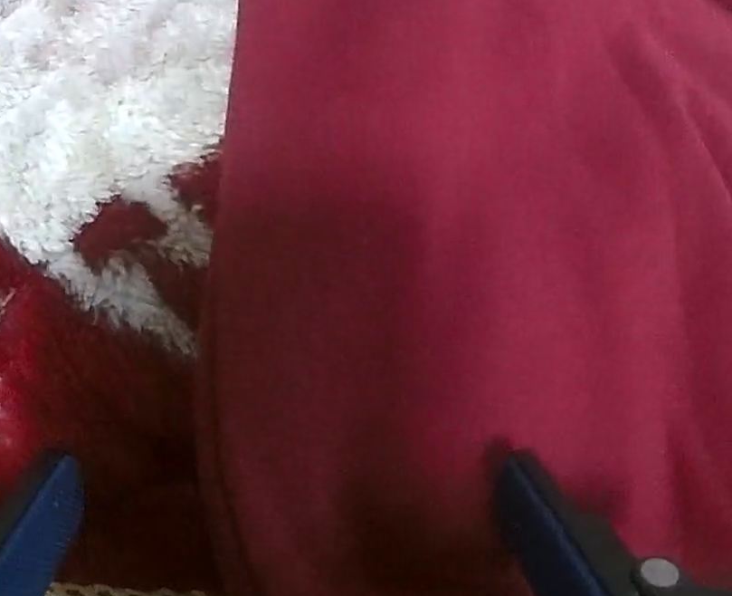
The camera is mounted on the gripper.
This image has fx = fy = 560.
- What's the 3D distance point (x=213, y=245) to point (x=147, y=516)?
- roughly 6.2 cm
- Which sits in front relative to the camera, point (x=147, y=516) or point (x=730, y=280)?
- point (x=147, y=516)
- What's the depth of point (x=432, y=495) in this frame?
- roughly 10.6 cm
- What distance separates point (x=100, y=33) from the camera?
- roughly 13.9 cm
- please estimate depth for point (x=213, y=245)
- roughly 11.0 cm
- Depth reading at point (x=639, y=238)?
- roughly 15.0 cm
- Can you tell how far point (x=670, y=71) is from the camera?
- roughly 18.5 cm
